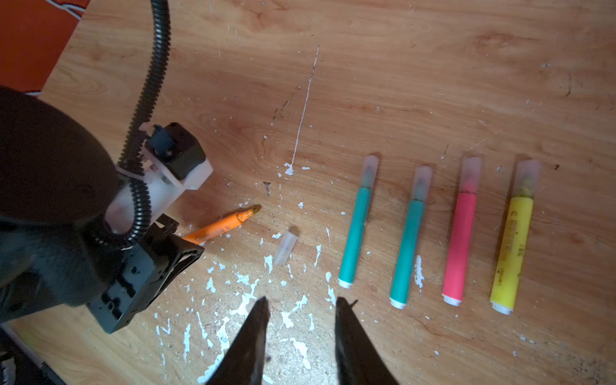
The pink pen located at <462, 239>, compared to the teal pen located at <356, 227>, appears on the right side in the image.
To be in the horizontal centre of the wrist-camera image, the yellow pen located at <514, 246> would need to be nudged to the left.
